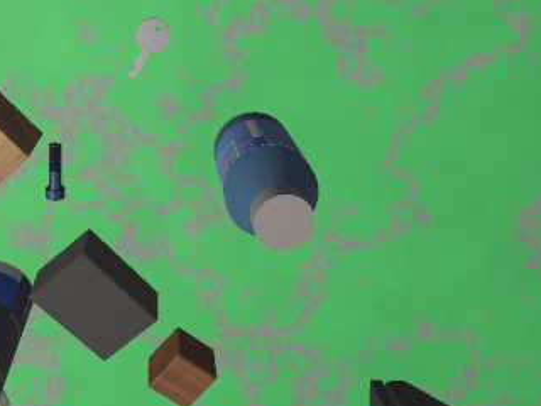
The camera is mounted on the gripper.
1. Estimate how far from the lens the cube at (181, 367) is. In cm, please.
Approx. 41.0 cm
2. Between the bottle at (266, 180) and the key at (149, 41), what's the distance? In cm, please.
Approx. 11.9 cm
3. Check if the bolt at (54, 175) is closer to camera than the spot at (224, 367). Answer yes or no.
Yes
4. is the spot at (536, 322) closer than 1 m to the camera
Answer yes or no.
Yes
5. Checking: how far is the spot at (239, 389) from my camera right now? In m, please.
Approx. 0.469 m
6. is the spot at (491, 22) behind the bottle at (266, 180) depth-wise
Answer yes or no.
Yes
